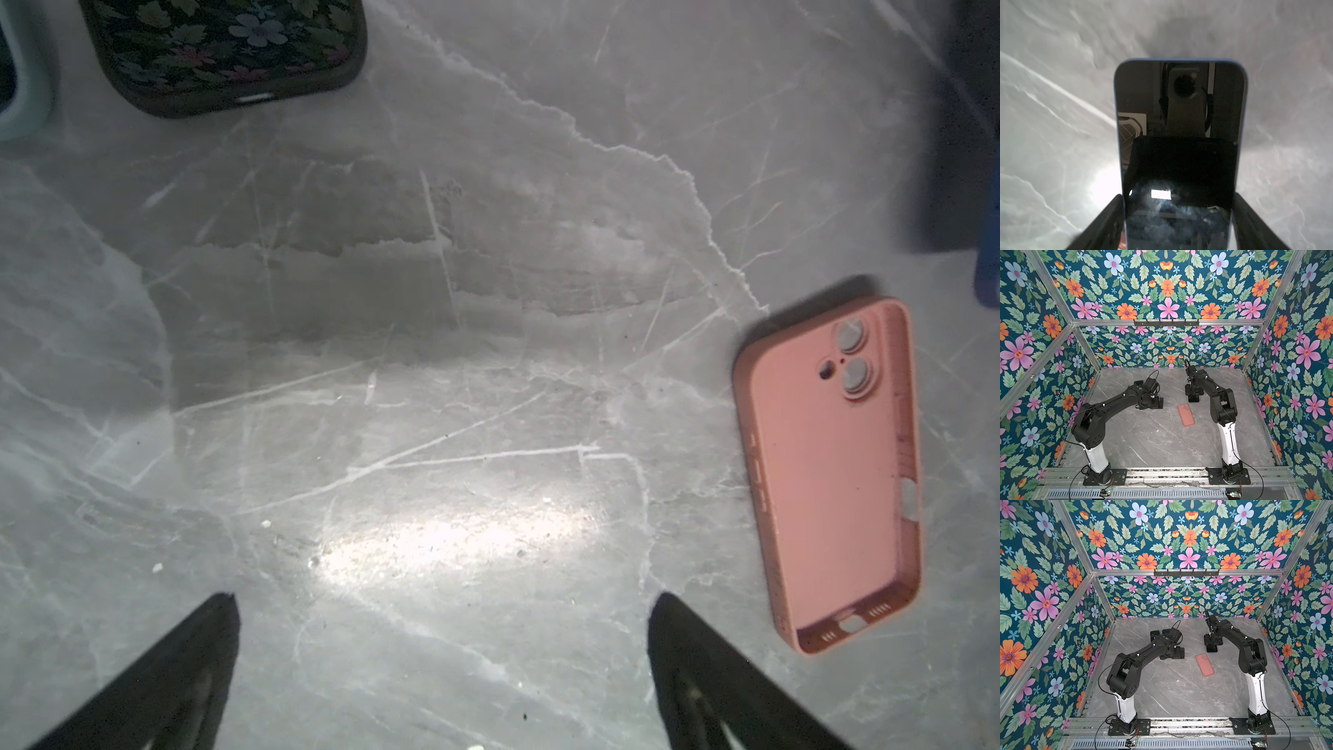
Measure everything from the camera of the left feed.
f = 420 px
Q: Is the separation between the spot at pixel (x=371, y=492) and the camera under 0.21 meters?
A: yes
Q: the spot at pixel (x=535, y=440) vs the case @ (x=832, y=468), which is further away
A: the case @ (x=832, y=468)
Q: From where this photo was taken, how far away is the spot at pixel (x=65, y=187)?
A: 10.8 centimeters
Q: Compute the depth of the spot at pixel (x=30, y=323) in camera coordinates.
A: 11.1 centimeters
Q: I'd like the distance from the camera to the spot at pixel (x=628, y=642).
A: 19.9 centimeters
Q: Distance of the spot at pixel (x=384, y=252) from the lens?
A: 13.9 centimeters
